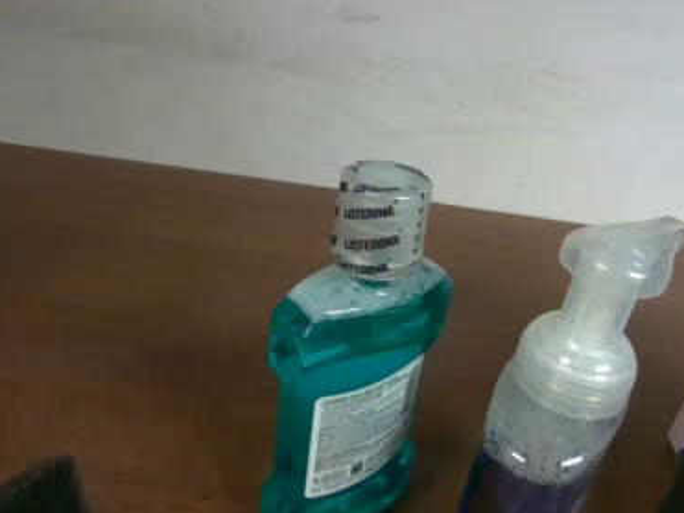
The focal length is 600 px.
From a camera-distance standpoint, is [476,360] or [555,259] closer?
[476,360]

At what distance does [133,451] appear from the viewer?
0.31m

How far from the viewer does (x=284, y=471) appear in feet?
0.80

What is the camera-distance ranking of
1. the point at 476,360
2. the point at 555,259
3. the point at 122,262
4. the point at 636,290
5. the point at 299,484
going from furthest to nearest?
the point at 555,259 > the point at 122,262 > the point at 476,360 > the point at 299,484 > the point at 636,290

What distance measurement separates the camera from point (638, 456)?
0.33 metres

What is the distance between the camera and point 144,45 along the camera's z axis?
0.58m

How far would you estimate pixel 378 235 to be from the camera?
0.20 meters

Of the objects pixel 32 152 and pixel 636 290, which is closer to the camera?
pixel 636 290

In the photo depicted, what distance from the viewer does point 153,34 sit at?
57.6 cm

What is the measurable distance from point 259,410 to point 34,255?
0.24m

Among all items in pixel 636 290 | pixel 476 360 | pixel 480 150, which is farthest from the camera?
pixel 480 150

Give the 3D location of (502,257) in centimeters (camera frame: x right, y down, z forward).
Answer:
(14.6, 0.1, 53.5)

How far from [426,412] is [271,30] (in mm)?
385

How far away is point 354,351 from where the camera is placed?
20.9cm

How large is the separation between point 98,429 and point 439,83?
0.42 meters

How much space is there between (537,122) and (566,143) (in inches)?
1.47

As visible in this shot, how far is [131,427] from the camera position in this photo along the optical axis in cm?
32.1

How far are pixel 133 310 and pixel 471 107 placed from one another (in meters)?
0.36

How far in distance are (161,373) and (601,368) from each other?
0.846 ft

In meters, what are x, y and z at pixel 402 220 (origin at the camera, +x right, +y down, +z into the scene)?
(0.020, -0.012, 0.196)

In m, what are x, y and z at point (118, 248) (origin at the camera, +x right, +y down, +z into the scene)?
(-0.174, -0.006, 0.481)

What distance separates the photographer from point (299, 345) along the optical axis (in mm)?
202

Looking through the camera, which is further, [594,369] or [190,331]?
[190,331]
